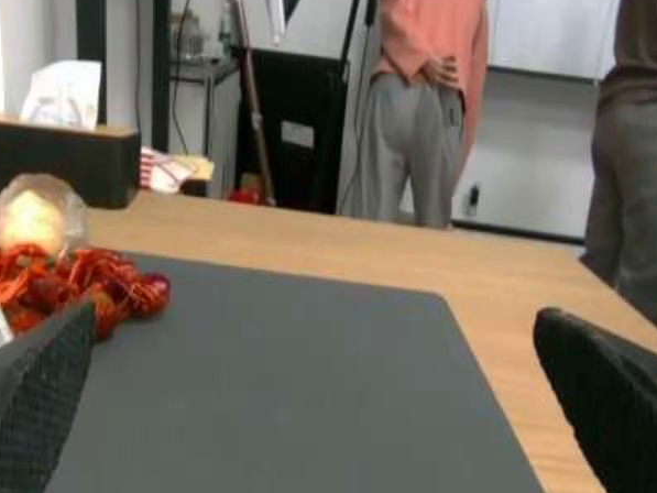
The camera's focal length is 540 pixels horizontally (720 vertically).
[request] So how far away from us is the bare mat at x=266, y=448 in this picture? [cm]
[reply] 32.2 cm.
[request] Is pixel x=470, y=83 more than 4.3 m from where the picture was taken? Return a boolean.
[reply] False
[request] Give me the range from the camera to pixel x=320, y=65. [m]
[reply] 2.677 m.
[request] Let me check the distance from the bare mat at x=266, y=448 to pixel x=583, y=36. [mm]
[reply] 2615 mm.
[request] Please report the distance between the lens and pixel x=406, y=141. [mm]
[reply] 1817 mm.
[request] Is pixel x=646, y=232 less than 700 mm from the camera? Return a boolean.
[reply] False
